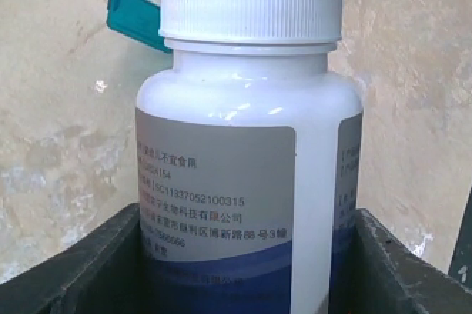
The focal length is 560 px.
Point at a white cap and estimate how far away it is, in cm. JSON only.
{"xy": [250, 12], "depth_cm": 10.3}
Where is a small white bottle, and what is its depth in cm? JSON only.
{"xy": [243, 114], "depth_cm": 10.2}
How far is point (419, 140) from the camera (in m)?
0.316
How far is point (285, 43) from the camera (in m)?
0.105
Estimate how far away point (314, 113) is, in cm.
10.6
